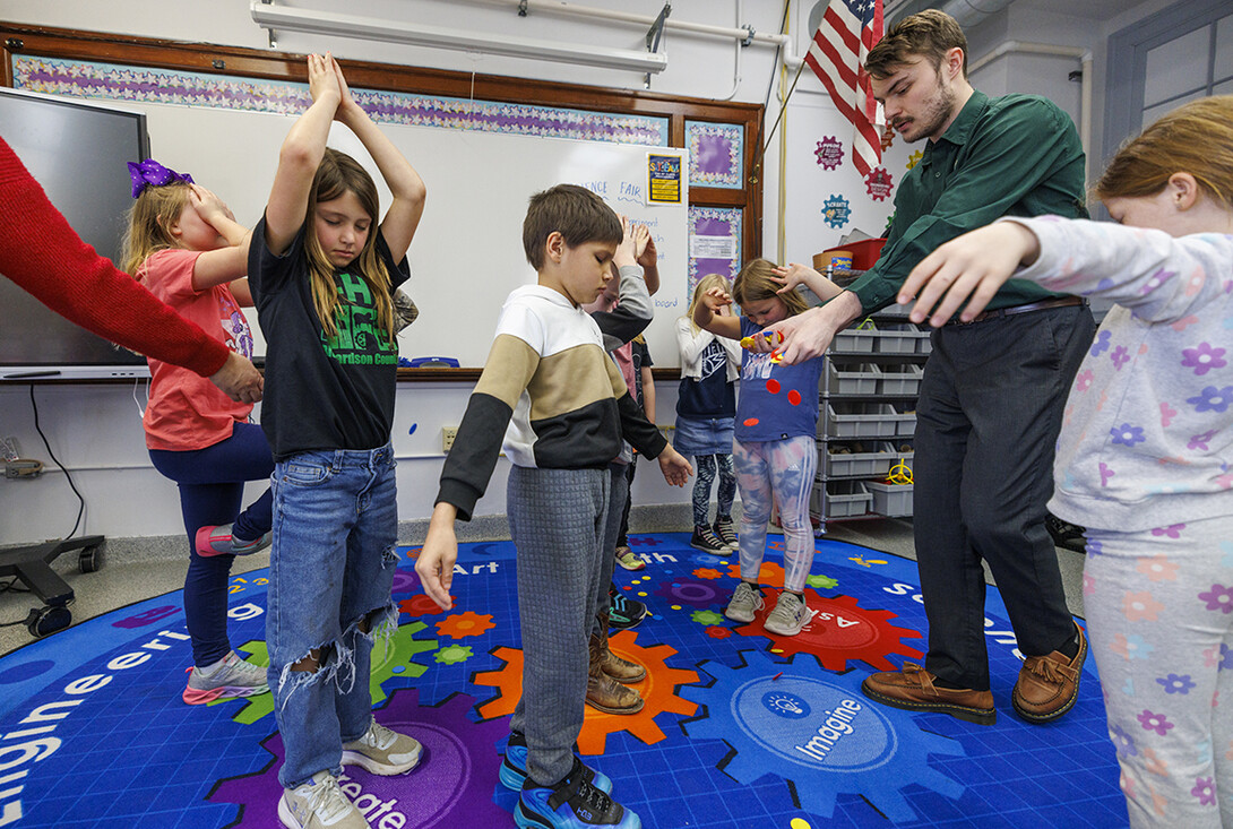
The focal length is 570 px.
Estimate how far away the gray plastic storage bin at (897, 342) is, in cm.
295.3
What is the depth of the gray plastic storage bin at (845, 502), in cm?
285.7
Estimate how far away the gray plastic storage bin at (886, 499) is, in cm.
283.2
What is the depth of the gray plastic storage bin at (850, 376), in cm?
285.9
